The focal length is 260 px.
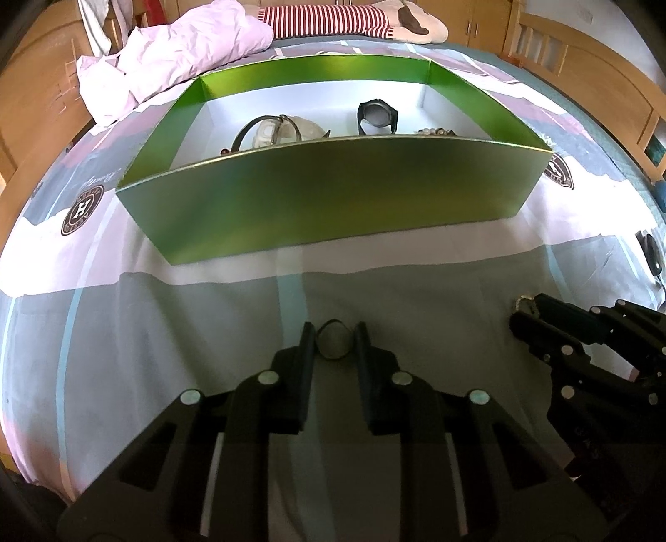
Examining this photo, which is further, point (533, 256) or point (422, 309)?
point (533, 256)

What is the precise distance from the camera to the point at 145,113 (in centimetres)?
32.8

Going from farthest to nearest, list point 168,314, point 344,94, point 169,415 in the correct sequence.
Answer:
point 344,94
point 168,314
point 169,415

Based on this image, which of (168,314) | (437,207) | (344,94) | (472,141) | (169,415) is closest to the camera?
(169,415)

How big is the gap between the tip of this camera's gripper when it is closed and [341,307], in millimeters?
15

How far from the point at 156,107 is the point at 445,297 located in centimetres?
55.4

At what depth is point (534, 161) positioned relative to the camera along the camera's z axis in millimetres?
122

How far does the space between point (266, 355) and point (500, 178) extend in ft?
0.58

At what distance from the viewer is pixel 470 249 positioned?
0.16 m

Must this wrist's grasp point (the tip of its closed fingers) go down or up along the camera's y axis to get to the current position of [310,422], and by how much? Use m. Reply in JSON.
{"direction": "down", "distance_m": 0.040}

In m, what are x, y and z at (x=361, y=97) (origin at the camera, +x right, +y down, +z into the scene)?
(0.033, -0.197, 0.255)

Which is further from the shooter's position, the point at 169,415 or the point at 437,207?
the point at 437,207

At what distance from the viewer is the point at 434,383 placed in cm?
11.4

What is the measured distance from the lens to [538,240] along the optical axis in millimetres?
165

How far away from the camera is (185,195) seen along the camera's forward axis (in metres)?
0.11

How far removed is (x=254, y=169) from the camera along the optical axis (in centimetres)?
10.4

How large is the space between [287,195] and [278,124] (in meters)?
0.09

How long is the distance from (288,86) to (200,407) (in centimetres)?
29.3

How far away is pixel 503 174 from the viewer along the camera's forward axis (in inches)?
5.13

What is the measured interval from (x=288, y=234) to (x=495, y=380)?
14.7 centimetres

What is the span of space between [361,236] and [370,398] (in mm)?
109

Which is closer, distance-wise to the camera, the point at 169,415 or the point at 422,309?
the point at 169,415

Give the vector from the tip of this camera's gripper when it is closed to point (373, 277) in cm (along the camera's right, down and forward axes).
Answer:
(2.3, -2.7, 1.7)

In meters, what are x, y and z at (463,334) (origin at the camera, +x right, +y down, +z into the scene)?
(0.073, 0.040, 0.128)

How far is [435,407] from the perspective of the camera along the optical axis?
62 mm

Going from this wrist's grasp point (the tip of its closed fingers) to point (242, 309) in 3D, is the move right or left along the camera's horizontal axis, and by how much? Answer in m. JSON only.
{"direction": "left", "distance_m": 0.051}

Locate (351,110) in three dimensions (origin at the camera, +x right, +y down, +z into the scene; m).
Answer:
(0.022, -0.180, 0.261)
